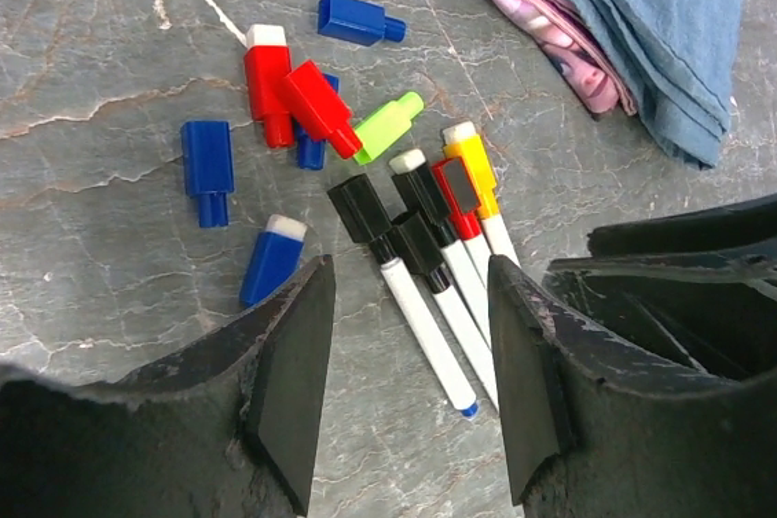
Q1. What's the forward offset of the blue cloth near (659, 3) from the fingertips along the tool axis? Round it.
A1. 16 cm.

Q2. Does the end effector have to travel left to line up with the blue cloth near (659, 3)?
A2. No.

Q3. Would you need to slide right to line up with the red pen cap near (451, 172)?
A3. Yes.

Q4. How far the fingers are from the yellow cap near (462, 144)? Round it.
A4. 8 cm.

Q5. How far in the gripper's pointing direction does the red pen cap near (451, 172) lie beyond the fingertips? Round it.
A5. 6 cm.

